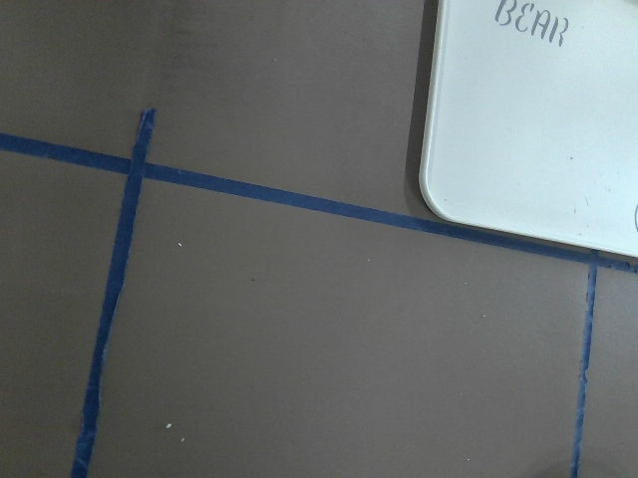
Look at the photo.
The camera is separated from the surface at (540, 120) by 40.5 cm.
The camera is separated from the surface at (140, 434) by 28.5 cm.
The camera is separated from the surface at (145, 438) by 28.6 cm.
The camera is separated from the surface at (606, 359) by 42.9 cm.
The camera is separated from the surface at (463, 336) by 37.3 cm.
The camera is separated from the surface at (116, 342) by 28.2 cm.
